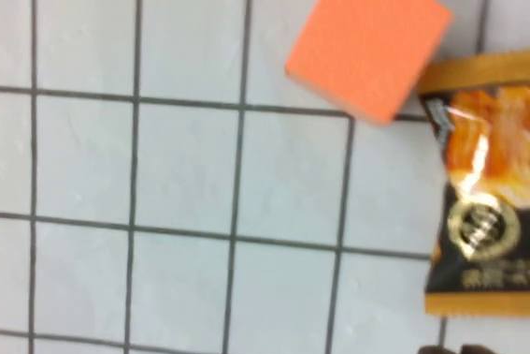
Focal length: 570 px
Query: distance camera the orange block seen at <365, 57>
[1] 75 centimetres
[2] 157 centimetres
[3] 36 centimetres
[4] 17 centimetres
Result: [4] 17 centimetres
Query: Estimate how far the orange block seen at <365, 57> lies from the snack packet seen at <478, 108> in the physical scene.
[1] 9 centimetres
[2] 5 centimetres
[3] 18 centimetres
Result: [2] 5 centimetres
